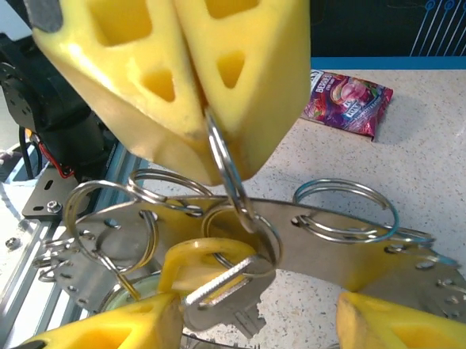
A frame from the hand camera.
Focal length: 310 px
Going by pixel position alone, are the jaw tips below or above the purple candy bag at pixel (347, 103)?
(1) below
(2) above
(1) below
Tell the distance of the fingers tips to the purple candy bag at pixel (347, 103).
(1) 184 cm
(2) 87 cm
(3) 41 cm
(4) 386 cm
(3) 41 cm
